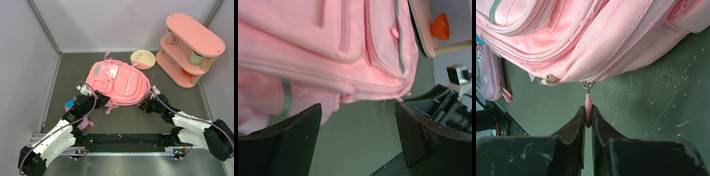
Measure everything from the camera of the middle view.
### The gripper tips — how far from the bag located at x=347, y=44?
About 7.3 centimeters

